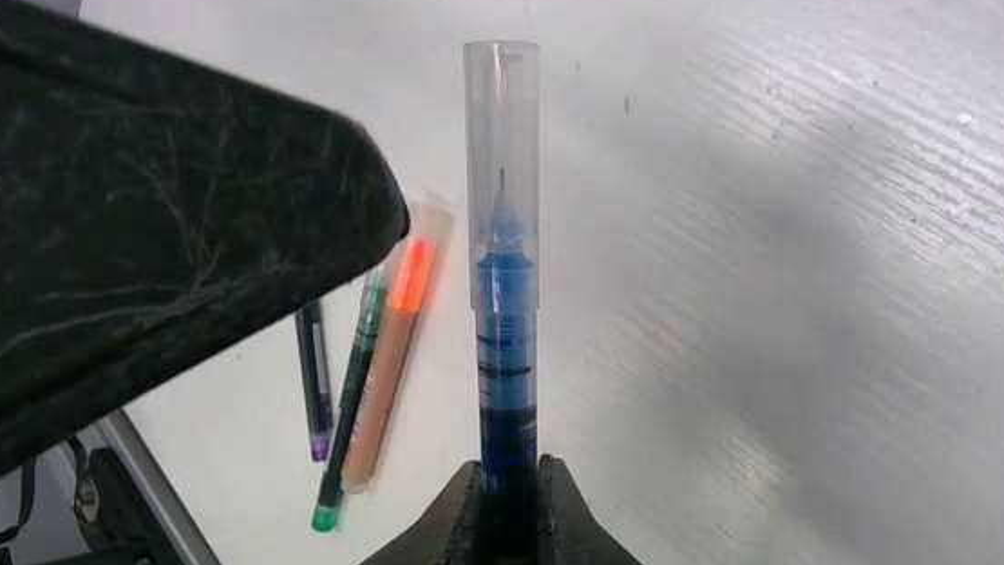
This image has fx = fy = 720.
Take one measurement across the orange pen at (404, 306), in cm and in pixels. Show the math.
Real size ≈ 11.7 cm
Opposite edges: (347, 489), (437, 204)
Size in pixels = √((437 − 347)² + (489 − 204)²) = 299 px
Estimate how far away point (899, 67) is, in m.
0.155
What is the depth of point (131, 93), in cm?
5.2
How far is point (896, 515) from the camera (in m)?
0.163
